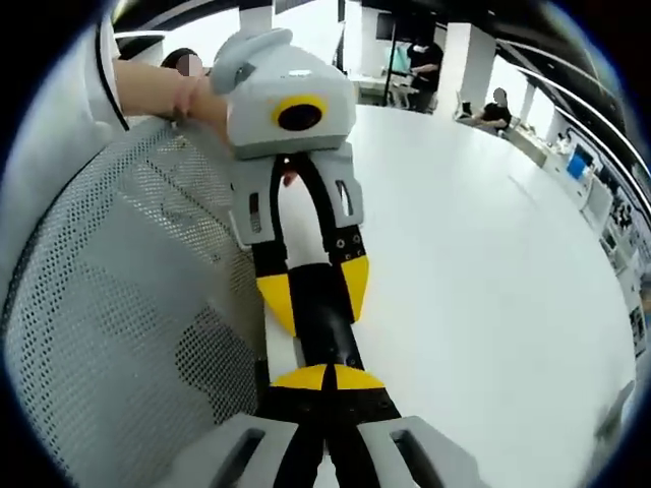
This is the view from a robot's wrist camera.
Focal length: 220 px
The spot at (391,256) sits 20.5 cm from the camera.
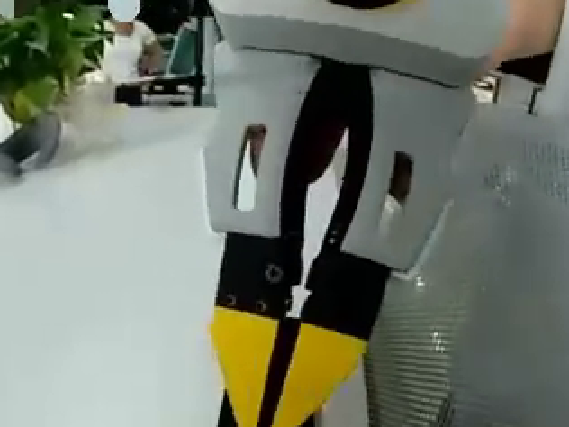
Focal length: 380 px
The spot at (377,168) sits 11.3 cm from the camera.
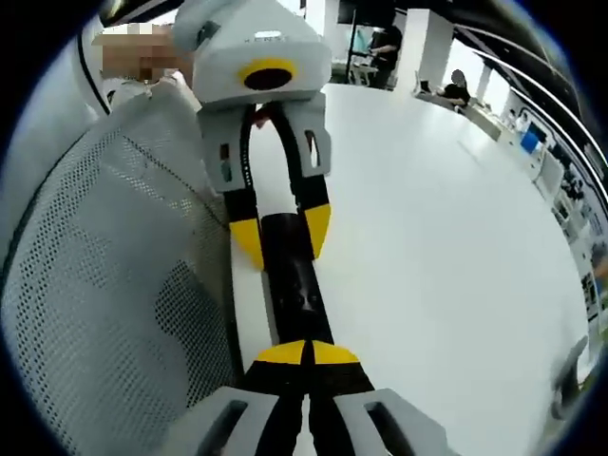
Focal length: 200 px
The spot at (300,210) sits 15.3 cm from the camera.
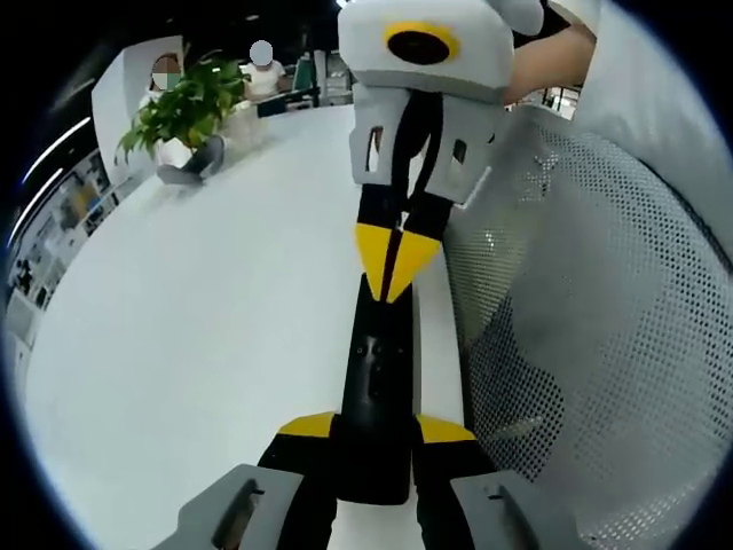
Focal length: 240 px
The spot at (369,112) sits 10.5 cm from the camera.
